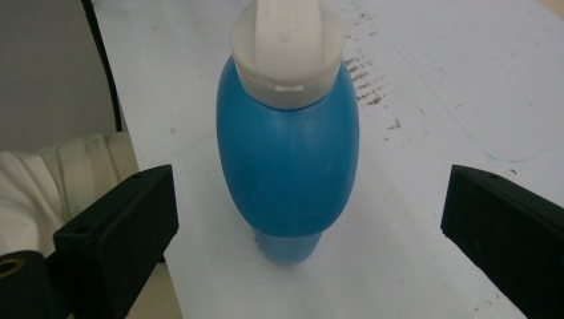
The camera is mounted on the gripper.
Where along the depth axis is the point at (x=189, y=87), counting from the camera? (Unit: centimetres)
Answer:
30.2 cm
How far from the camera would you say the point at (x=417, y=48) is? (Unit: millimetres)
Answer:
330 mm
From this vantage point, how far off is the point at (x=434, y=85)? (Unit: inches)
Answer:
12.2 in
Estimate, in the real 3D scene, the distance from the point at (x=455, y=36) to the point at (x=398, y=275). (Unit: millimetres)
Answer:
287 mm
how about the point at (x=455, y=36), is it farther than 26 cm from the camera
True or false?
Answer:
true
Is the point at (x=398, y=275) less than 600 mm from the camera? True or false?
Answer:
true
